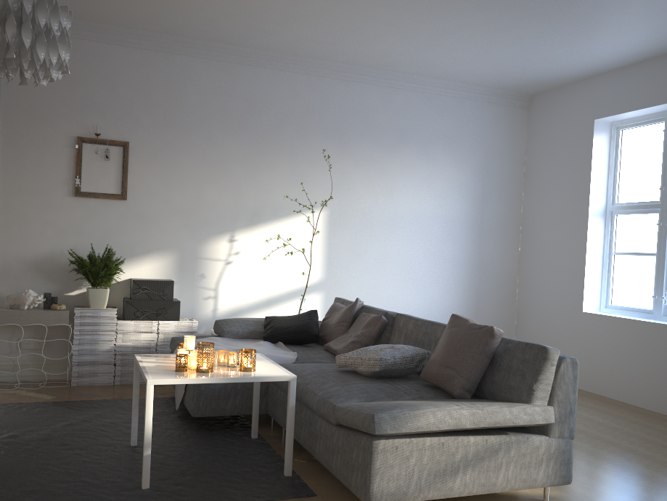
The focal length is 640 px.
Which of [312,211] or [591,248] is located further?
[591,248]

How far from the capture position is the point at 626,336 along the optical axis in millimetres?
5301

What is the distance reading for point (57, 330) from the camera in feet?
16.5

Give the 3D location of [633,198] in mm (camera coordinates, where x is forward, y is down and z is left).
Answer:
(5631, -450, -2611)

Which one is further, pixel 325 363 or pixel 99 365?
pixel 99 365

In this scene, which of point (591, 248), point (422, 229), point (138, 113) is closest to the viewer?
point (138, 113)

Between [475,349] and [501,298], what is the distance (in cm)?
359

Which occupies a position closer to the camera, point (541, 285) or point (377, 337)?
point (377, 337)

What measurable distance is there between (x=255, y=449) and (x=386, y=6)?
2.98 m

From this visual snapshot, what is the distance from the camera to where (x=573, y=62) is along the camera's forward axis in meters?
5.42

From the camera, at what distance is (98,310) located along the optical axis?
4.88 metres

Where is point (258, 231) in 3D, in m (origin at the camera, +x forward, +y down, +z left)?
(5.60, -0.17, 0.66)

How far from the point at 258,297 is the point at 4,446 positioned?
2.57 m

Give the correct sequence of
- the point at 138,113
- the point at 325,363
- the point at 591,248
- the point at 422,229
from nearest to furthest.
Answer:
the point at 325,363 → the point at 138,113 → the point at 591,248 → the point at 422,229

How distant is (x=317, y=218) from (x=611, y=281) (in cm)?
270

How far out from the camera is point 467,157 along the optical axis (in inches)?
251

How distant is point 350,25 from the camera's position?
15.7ft

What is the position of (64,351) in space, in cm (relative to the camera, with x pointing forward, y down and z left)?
(504, 80, 212)

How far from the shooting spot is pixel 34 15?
2.46m

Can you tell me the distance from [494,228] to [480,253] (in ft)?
0.99

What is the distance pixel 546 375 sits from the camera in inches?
115

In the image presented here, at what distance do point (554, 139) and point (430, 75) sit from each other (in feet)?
4.47

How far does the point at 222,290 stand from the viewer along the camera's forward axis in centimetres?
549
